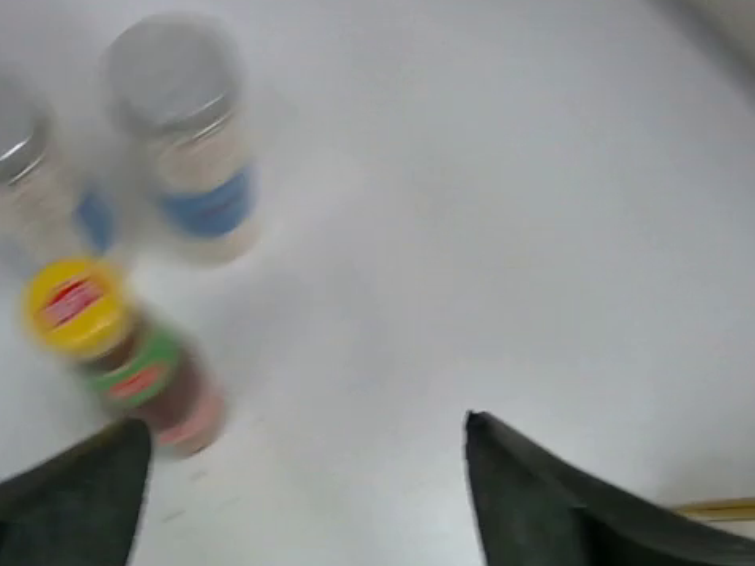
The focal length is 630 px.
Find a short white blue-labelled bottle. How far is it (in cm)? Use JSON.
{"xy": [172, 65], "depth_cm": 29.0}
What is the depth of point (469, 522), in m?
0.374
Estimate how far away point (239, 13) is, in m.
0.491
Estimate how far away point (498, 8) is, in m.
0.504
